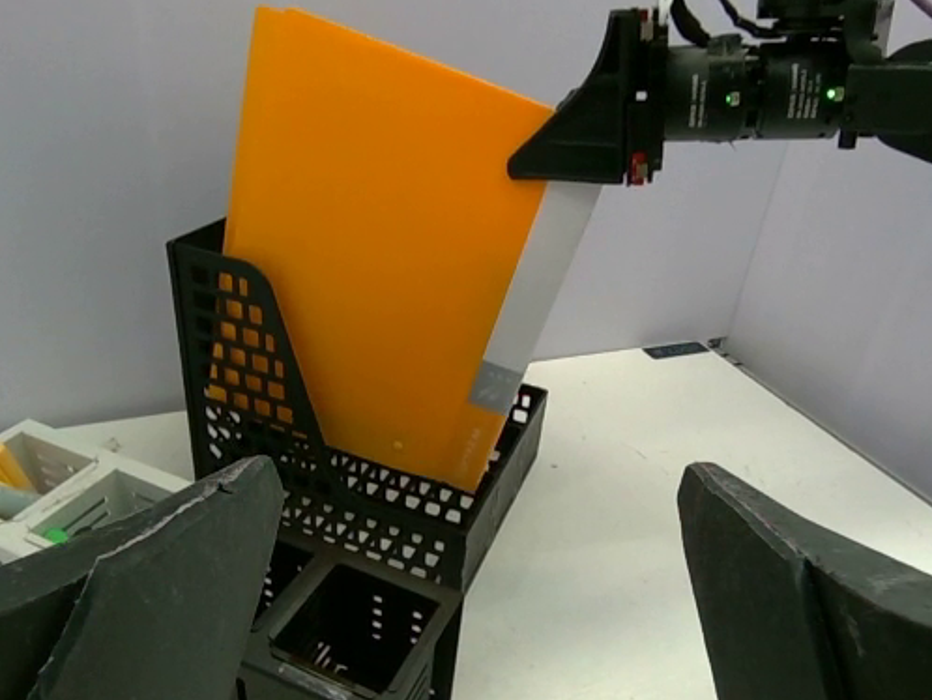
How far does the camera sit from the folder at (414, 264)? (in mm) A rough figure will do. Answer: 526
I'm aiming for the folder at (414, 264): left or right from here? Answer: left
